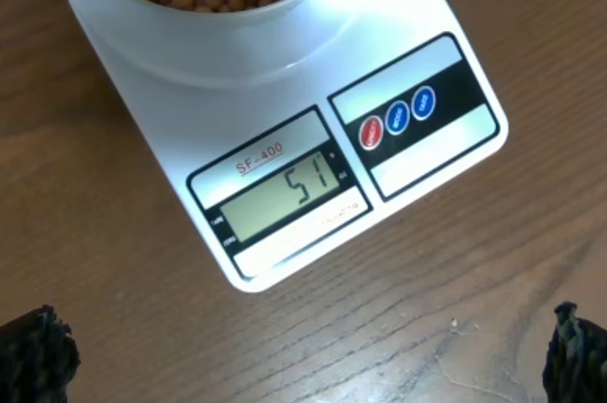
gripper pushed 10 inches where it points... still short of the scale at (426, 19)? No
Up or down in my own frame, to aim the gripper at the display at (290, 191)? down
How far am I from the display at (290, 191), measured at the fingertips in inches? 5.4
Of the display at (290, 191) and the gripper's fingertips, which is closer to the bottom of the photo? The gripper's fingertips
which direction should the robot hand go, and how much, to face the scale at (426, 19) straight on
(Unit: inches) right: 2.1 and up: 1.2
